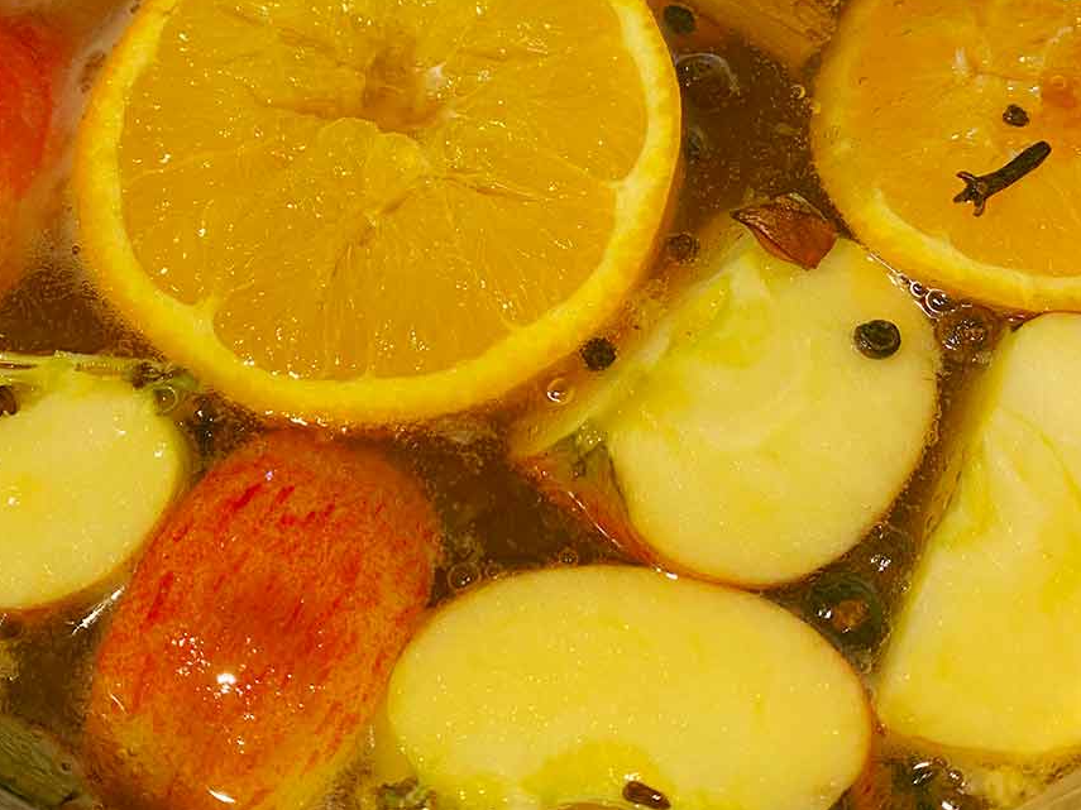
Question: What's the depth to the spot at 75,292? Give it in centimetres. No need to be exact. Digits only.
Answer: 30

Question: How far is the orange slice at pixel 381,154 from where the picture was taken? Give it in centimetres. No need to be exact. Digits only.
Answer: 30

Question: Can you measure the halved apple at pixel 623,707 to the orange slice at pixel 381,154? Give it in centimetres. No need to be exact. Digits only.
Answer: 8

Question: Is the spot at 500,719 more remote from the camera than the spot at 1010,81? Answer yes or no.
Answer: No

